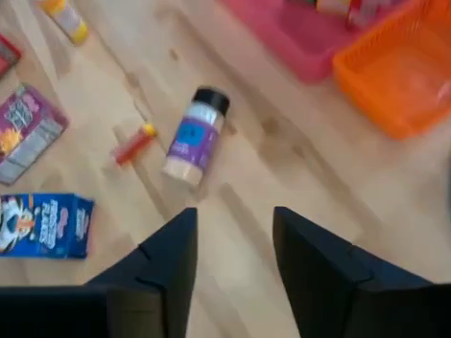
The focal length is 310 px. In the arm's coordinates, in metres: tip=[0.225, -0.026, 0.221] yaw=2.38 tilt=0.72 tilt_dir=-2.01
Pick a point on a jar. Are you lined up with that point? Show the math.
Jar: at (193, 136)
Where the gripper would land, going straight down: (280, 255)
Gap right in the picture ≈ -0.082 m
Gap up in the picture ≈ 0.122 m
Picture right, in the arm's axes = (cos(yaw), sin(yaw)) = (cos(2.38), sin(2.38)) = (-0.724, 0.690)
Picture up, in the arm's axes = (-sin(yaw), cos(yaw)) = (-0.690, -0.724)
Move = gap right * picture right + gap up * picture up = -0.082 * (-0.724, 0.690) + 0.122 * (-0.690, -0.724) = (-0.025, -0.145) m
Goal = tip + move = (0.225, -0.026) + (-0.025, -0.145) = (0.200, -0.171) m
Length of the move = sqrt((-0.025)^2 + (-0.145)^2) = 0.147 m
Lined up (within 0.02 m)? 0.147 >= 0.02, so no
